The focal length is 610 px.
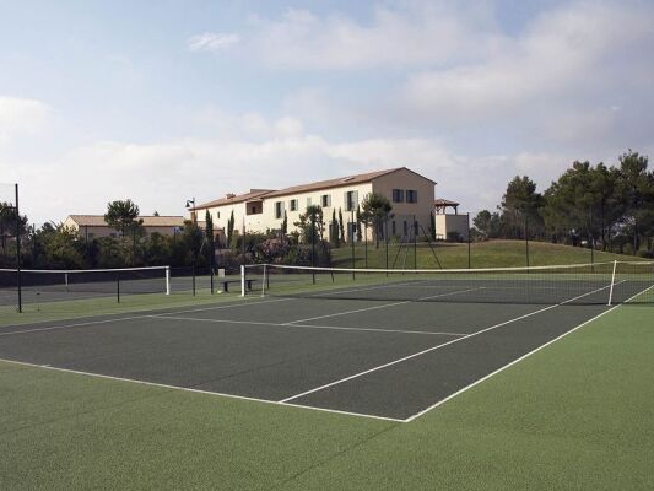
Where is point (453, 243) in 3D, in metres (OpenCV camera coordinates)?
(10.75, -0.15, 52.34)

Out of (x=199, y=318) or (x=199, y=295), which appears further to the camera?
(x=199, y=295)

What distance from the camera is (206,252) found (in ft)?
150

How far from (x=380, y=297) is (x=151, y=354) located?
12665 millimetres

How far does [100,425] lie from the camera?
19.4 ft

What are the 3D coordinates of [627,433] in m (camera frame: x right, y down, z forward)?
(2.62, 1.64, 5.40)

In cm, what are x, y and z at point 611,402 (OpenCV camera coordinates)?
(301, 166, 656)

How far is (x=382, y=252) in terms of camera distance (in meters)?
46.8

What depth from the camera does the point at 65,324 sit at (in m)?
15.1

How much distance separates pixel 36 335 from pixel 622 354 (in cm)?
1141

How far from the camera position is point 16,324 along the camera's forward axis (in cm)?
1531

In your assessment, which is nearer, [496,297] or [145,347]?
[145,347]

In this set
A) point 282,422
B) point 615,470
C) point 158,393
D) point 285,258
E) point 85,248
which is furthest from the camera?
point 285,258

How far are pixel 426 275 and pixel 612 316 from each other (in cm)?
2265

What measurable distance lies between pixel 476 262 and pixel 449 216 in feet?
77.1

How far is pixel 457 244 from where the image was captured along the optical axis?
51.0 metres

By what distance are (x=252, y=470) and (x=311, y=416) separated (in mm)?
1596

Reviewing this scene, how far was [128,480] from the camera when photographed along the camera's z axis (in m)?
4.43

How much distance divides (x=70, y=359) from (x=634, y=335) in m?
10.1

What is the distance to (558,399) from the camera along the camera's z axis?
6.69 m

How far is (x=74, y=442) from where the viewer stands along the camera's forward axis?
5.35 meters

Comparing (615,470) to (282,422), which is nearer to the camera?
(615,470)

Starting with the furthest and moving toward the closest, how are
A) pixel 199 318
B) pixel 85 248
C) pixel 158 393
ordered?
pixel 85 248, pixel 199 318, pixel 158 393
